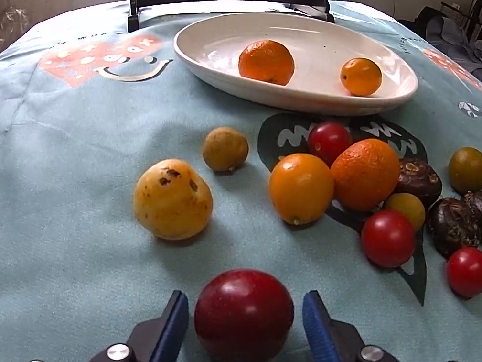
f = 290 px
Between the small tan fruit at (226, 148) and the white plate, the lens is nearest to the small tan fruit.
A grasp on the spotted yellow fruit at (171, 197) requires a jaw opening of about 3.9 cm.
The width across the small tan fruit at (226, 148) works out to 2.8 cm.
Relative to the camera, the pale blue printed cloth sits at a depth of 12.8 cm.
